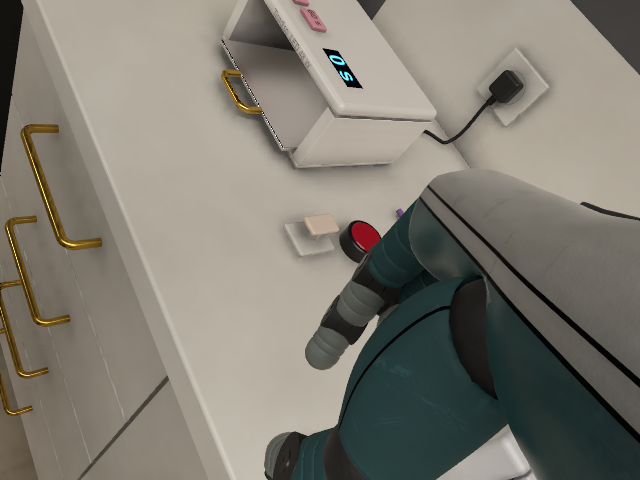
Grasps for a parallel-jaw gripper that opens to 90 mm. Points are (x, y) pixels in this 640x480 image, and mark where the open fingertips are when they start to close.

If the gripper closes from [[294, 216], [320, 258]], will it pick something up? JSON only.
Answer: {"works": true}

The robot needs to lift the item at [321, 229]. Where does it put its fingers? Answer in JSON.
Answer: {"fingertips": [[301, 219], [320, 254]]}

